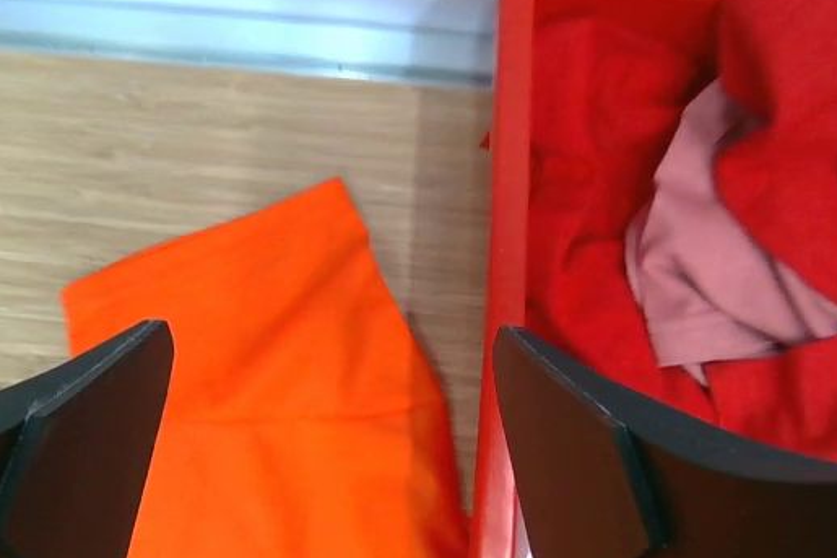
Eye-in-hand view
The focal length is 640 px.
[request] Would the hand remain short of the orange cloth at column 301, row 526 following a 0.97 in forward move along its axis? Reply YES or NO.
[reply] NO
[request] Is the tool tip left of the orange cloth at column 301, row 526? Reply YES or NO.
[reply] NO
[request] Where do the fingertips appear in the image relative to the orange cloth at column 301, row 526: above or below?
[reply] above
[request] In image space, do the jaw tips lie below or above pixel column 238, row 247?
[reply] below
